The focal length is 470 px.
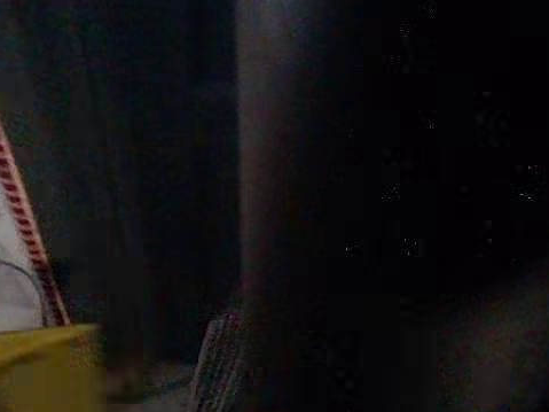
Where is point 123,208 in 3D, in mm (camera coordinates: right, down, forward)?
(-205, 3, 638)

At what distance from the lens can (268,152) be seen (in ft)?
0.232

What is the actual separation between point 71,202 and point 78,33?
8.92 inches

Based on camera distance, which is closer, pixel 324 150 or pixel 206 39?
pixel 324 150

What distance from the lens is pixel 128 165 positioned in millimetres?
584

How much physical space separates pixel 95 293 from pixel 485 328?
754mm

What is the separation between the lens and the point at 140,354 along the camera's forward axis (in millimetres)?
863

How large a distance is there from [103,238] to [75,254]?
47 millimetres

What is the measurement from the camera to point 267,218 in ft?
0.235

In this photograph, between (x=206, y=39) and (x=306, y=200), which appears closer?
(x=306, y=200)

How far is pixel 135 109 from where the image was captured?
527 millimetres

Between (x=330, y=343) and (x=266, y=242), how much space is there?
18mm

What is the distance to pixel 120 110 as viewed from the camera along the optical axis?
532mm

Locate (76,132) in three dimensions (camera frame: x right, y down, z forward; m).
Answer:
(-0.232, -0.086, 0.550)

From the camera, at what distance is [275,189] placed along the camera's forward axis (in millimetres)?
70

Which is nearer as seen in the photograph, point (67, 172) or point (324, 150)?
point (324, 150)

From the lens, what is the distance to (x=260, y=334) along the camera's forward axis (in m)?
0.074

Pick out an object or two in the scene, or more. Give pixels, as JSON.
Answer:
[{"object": "yellow pan", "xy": [15, 397]}]
